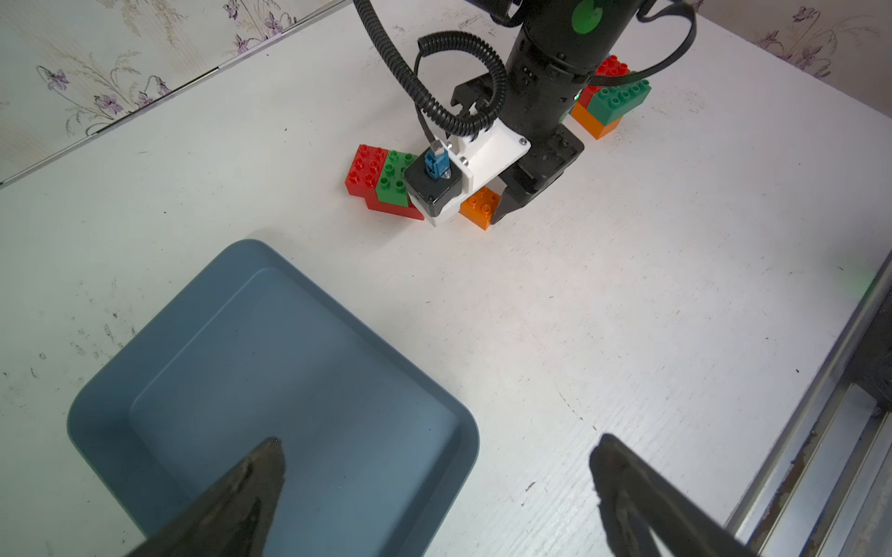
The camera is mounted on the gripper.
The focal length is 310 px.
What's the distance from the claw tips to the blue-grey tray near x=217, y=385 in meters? Approx. 0.27 meters.
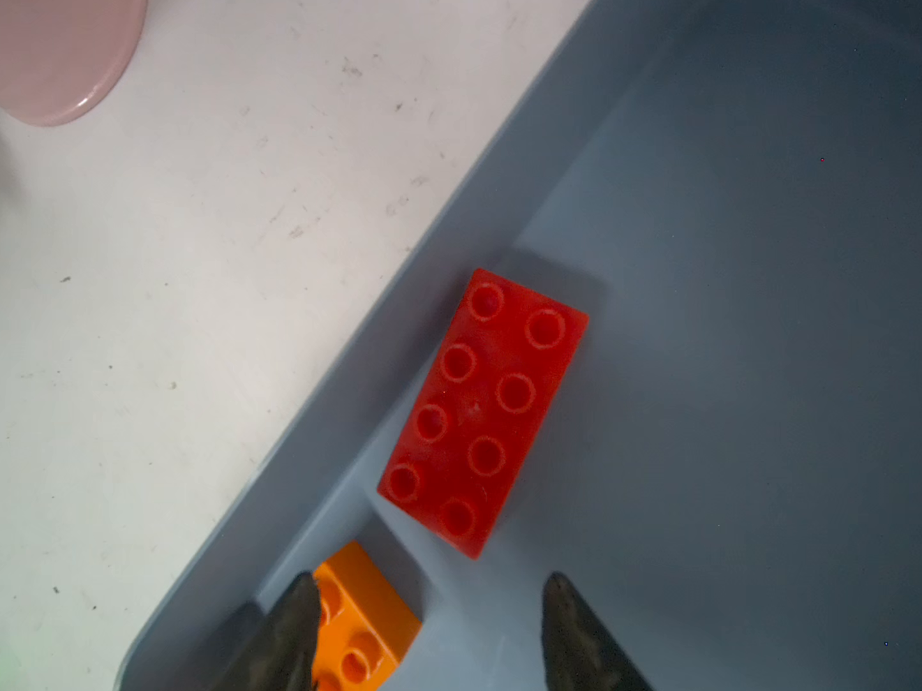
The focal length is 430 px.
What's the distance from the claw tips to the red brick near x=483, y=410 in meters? Approx. 0.04 meters.
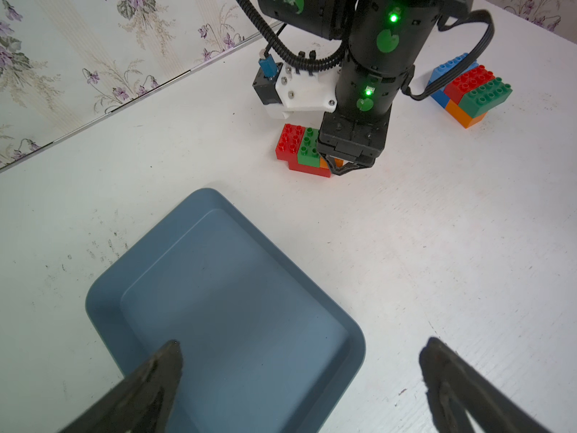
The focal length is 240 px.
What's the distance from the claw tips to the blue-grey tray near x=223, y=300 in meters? Approx. 0.23 meters.
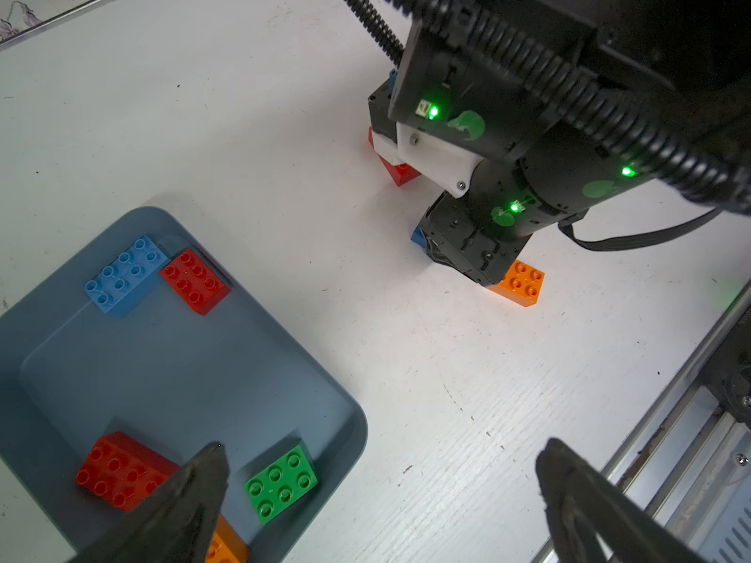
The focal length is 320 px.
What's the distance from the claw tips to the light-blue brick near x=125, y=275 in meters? Approx. 0.30 meters.
